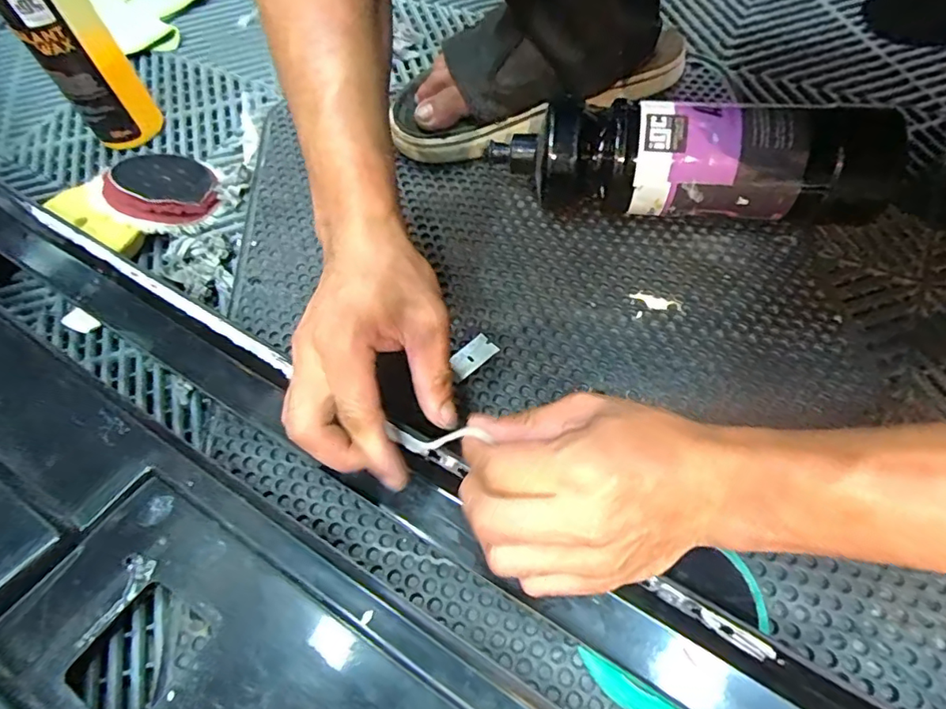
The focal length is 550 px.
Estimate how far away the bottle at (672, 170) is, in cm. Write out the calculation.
Opposite edges: (486, 157), (905, 170)
Actual size ≈ 31.0 cm
Size in pixels = √((905 - 486)² + (170 - 157)²) = 419 px
Distance = focal length · actual size / size in pixels = 550 · 31.0 / 419 = 40.7 cm
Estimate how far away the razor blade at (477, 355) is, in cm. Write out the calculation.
Opposite edges: (454, 382), (497, 346)
Actual size ≈ 3.9 cm
Size in pixels = √((497 - 454)² + (382 - 346)²) = 56 px
Distance = focal length · actual size / size in pixels = 550 · 3.9 / 56 = 38.3 cm
